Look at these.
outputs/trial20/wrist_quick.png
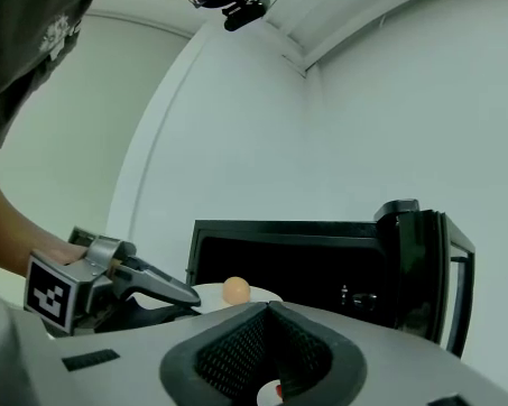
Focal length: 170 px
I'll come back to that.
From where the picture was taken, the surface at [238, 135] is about 92.7 cm away.
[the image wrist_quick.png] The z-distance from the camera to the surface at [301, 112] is 123.9 cm.
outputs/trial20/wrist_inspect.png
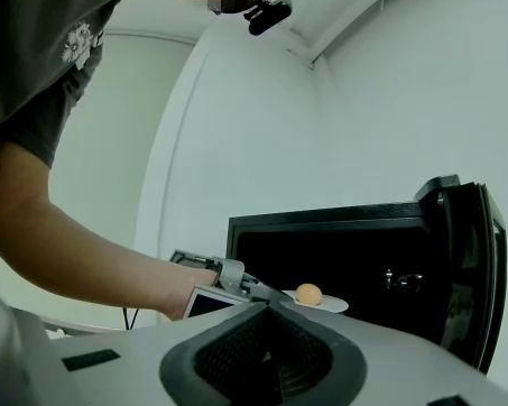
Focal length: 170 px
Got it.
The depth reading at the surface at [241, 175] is 84.2 cm.
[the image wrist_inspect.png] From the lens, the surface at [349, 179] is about 92.7 cm away.
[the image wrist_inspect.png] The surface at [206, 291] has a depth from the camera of 13.0 cm.
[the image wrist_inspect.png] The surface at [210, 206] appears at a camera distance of 75.6 cm.
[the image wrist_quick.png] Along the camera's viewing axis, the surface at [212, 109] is 88.0 cm out.
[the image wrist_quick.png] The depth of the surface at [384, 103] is 75.9 cm.
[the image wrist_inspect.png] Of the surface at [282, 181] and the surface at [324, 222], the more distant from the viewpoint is the surface at [282, 181].
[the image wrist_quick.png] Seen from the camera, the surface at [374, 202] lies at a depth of 73.6 cm.
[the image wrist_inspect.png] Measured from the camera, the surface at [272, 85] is 107.6 cm away.
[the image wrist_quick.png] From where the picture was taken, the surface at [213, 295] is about 24.0 cm away.
